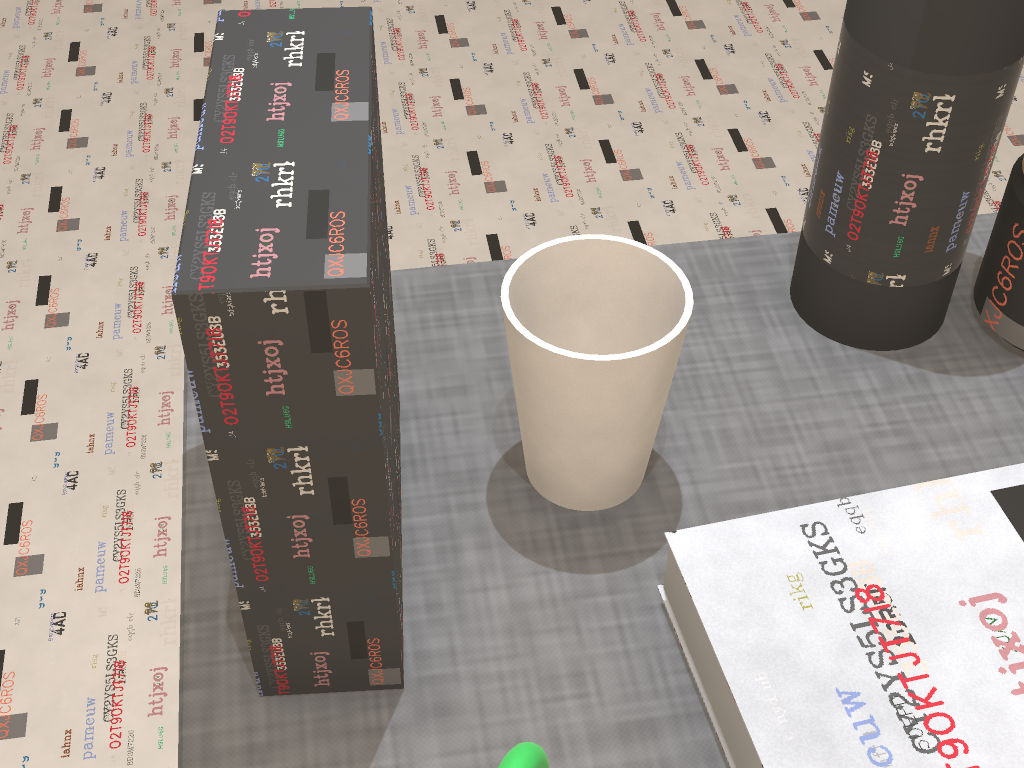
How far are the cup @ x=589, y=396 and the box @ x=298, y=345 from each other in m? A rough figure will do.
0.16 meters.
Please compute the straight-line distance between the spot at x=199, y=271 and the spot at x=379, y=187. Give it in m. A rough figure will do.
0.12 meters.
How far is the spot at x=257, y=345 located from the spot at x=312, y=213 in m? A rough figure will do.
0.04 meters.
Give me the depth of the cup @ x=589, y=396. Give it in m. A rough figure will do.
0.52 meters.
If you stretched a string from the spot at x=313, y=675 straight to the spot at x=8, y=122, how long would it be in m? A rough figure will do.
1.60 meters.
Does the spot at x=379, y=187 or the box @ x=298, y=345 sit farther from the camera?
The spot at x=379, y=187.
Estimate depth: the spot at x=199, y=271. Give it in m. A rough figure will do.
0.38 meters.
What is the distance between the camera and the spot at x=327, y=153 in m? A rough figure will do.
0.42 meters.
